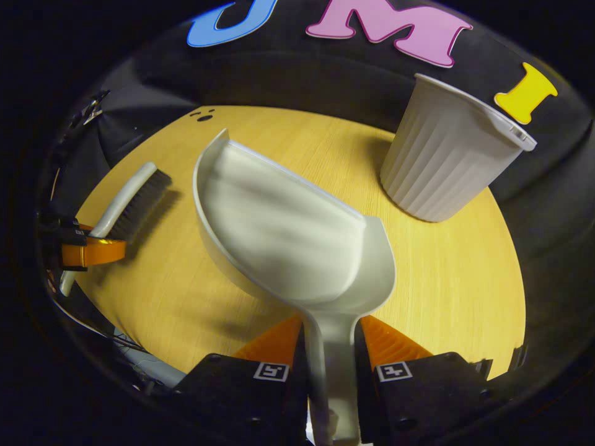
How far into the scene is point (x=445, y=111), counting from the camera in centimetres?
18.5 cm.

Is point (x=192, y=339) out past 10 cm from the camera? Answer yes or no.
Yes.

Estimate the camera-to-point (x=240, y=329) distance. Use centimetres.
25.7 cm.

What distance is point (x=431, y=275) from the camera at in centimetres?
30.8 cm.

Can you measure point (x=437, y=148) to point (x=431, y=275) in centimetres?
27.2 cm.

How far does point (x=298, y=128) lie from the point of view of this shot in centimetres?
58.6 cm.

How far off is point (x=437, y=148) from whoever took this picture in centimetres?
23.8 cm.

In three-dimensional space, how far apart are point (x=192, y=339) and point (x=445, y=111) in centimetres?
56.8 cm.

